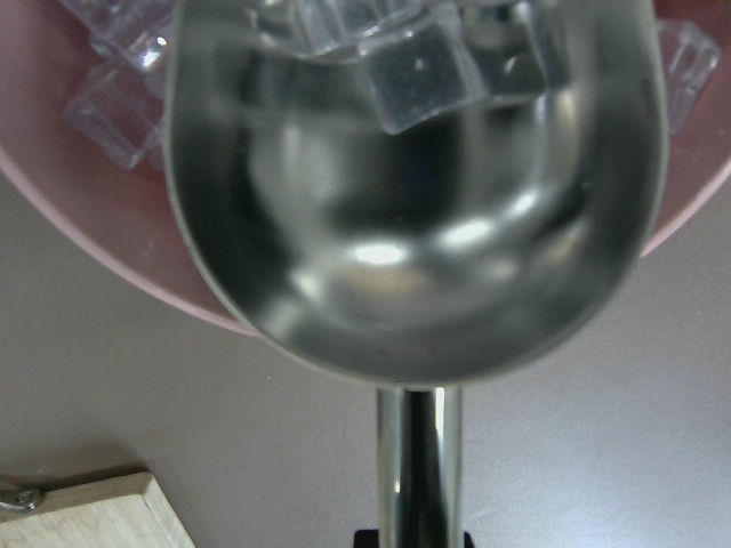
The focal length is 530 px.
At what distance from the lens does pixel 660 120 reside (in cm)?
11.0

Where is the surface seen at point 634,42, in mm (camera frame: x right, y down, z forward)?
(56, -48, 110)

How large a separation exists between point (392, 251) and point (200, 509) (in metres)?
0.251

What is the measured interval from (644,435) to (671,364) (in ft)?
0.161

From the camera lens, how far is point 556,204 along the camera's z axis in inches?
4.65

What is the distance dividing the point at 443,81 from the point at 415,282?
0.151ft

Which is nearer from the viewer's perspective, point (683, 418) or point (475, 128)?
point (475, 128)

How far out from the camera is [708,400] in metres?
0.293

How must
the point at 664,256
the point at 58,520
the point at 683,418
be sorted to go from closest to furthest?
the point at 664,256, the point at 58,520, the point at 683,418

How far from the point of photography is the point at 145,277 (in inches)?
5.30

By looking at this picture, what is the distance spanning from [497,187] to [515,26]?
3.6 cm

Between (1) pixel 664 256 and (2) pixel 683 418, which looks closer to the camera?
(1) pixel 664 256

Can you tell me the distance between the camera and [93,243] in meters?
0.129

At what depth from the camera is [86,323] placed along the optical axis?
9.69 inches

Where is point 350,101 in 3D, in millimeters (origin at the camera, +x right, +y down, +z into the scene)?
(-4, -40, 123)

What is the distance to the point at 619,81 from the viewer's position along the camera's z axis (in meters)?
0.112

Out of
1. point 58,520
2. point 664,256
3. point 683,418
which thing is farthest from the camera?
point 683,418

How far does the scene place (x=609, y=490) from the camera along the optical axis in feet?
1.048

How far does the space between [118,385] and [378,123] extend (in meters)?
0.209

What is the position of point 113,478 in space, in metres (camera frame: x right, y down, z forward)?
(-0.137, 0.112, 0.285)

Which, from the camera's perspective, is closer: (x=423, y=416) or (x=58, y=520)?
(x=423, y=416)

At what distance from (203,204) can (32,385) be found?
0.687 ft

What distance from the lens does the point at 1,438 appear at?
0.272 metres
